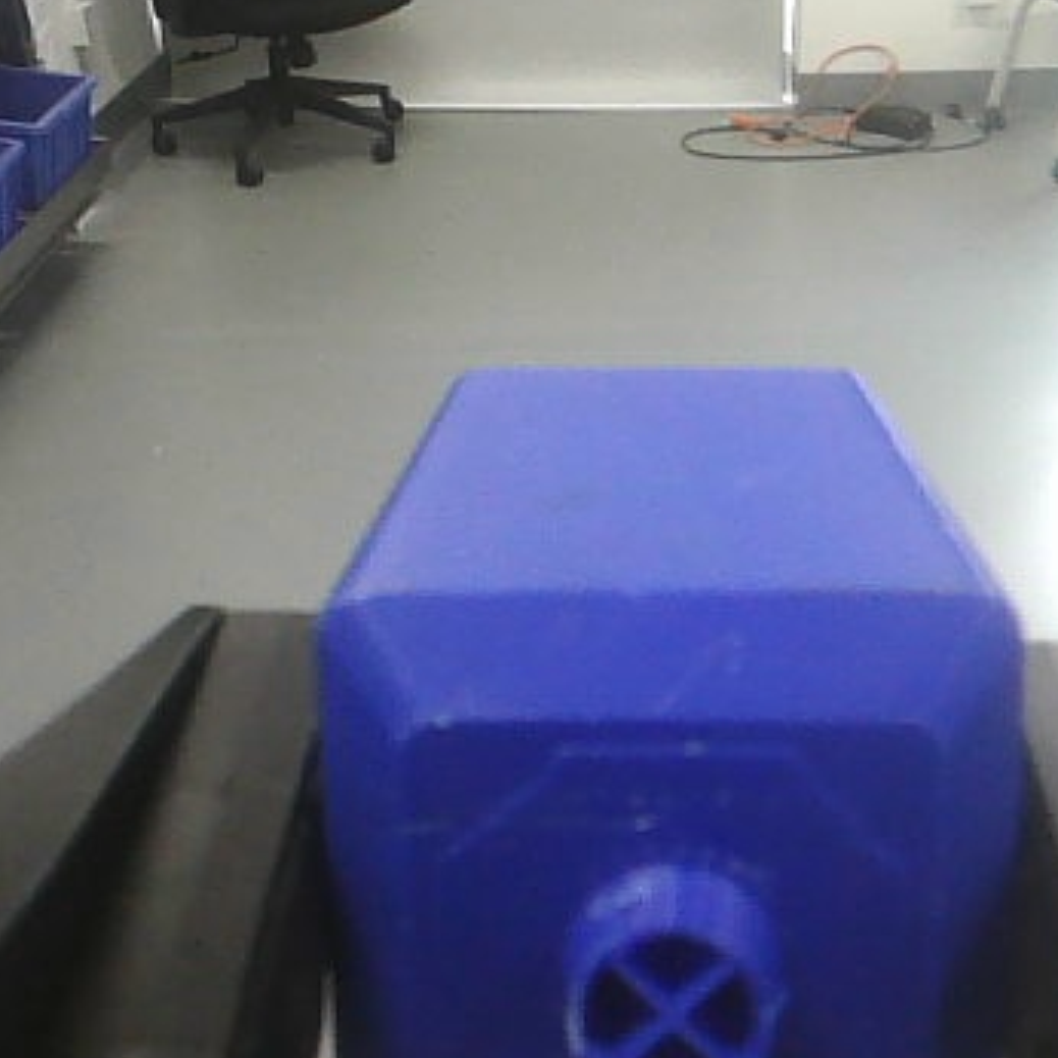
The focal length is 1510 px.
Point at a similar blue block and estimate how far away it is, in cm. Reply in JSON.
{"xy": [677, 518], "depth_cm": 9.9}
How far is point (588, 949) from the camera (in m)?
0.084
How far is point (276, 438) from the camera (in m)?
2.284
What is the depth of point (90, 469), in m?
2.214
